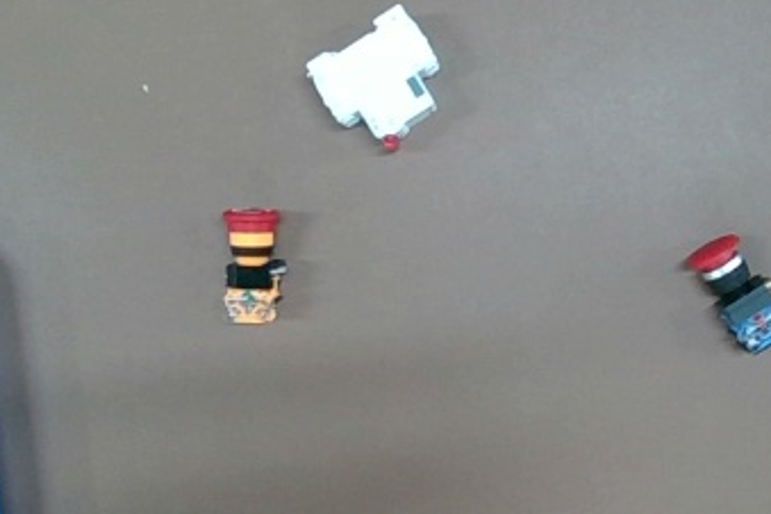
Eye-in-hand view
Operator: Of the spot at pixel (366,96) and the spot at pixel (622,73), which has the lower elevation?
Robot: the spot at pixel (622,73)
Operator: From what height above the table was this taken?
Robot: 0.620 meters
